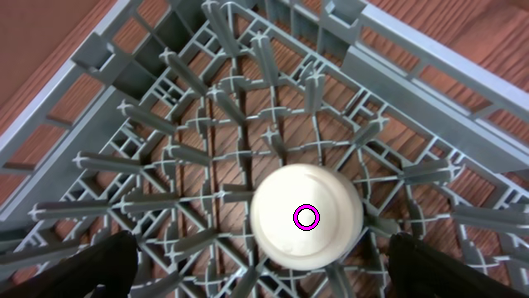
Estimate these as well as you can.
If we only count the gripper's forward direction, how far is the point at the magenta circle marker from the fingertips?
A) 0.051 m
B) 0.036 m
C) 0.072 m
B)
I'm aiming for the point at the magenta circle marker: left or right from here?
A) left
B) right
B)
